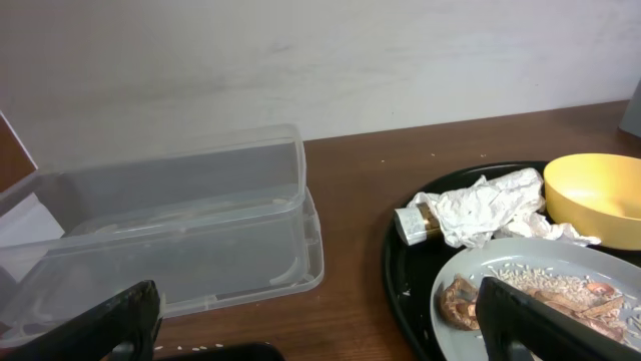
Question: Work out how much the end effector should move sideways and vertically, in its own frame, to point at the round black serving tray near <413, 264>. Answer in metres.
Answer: right: 0.092, down: 0.144

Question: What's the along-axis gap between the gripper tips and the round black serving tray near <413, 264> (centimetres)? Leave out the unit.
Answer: 18.4

